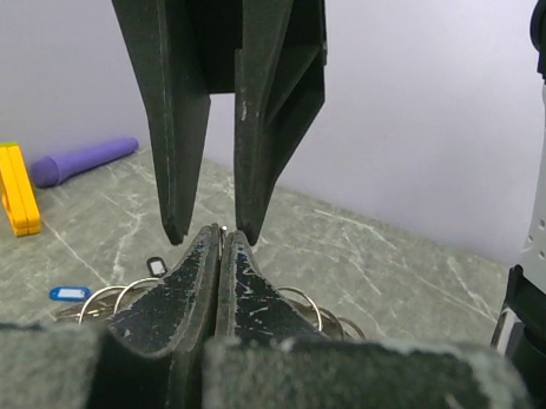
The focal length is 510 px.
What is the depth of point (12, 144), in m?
0.755
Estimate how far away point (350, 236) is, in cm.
79.0
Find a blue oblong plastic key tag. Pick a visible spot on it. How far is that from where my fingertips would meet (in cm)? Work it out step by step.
Where the fingertips would meet: pixel (225, 239), depth ≈ 14.9 cm
Blue oblong plastic key tag: pixel (61, 294), depth ≈ 60.0 cm
Forward = object depth - fingertip depth = 60.0 - 14.9 = 45.1 cm
Right of the fingertips ≈ -21.2 cm
Down from the fingertips ≈ 11.7 cm
Distance = √(forward² + right² + down²) = √(45.1² + (-21.2)² + 11.7²) = 51.2 cm
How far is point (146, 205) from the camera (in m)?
0.818
